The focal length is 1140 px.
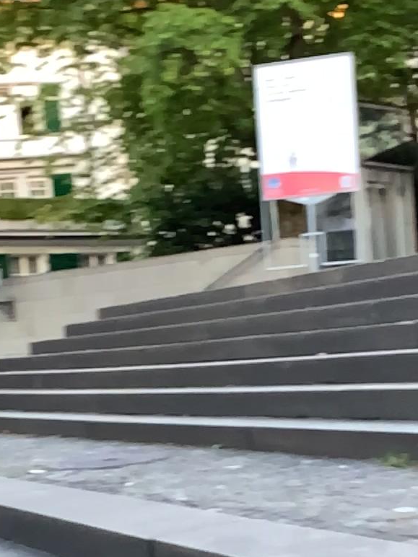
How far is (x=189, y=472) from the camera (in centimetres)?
463

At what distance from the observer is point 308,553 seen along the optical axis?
280cm

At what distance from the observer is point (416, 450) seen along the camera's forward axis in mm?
4496

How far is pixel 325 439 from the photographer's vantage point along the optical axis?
193 inches
